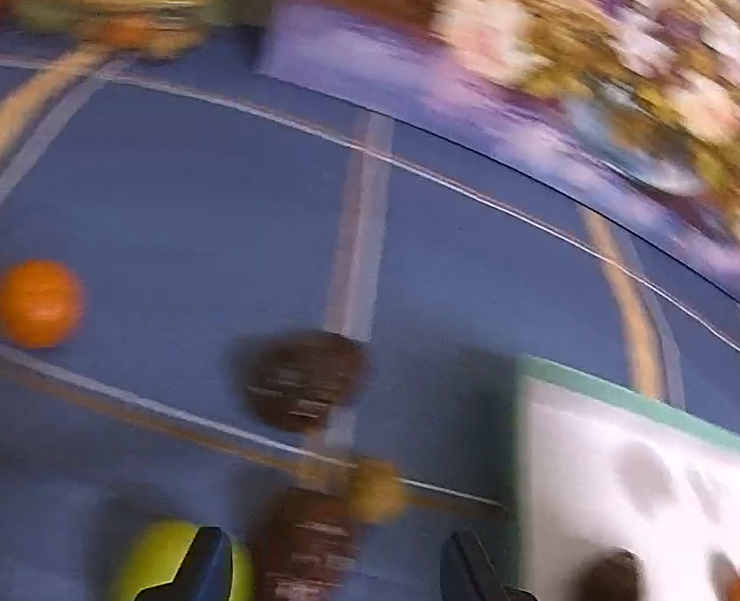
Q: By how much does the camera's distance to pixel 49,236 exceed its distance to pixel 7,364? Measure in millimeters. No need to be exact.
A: 44 millimetres
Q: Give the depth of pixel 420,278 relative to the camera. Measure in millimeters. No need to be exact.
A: 297 millimetres
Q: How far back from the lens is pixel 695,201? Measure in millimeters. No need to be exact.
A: 441 millimetres
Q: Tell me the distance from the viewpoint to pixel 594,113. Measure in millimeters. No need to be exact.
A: 403 millimetres
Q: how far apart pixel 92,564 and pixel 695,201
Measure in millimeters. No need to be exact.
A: 534 millimetres
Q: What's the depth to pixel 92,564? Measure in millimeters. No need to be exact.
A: 149 millimetres
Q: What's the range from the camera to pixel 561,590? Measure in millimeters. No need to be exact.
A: 209 millimetres
